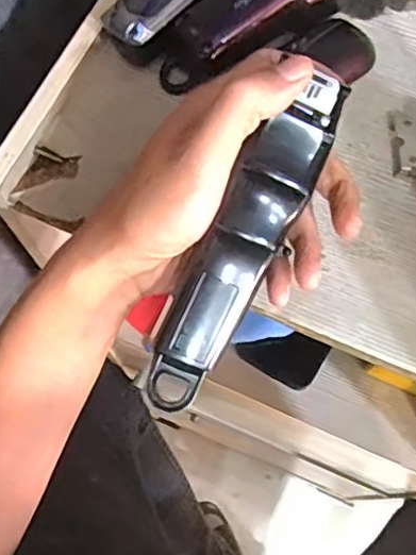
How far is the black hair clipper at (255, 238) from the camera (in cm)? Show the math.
Opposite edges: (326, 73), (158, 409)
True span ≈ 18.3 cm
Span in pixels = √((326 − 158)² + (409 − 73)²) = 376 px
Focal length ≈ 630 px
Depth = focal length × true span / span in pixels = 630 × 18.3 / 376 = 30.7 cm
